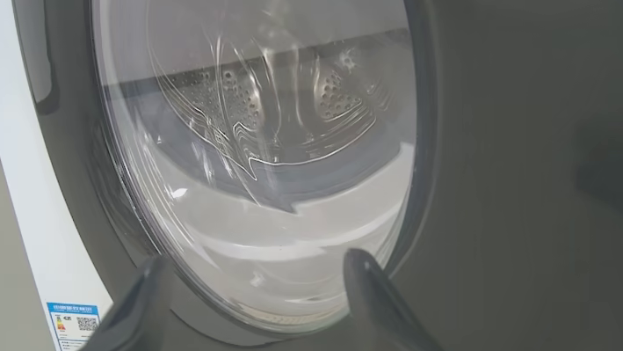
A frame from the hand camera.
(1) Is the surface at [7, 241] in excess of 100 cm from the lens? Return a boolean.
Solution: False
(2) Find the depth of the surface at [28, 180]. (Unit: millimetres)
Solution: 436 mm
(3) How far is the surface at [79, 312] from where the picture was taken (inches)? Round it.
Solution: 21 in
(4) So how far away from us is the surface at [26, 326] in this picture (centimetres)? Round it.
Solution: 62 cm
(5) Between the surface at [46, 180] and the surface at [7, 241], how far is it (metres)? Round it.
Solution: 0.48 m
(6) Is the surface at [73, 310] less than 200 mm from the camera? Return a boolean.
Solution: False
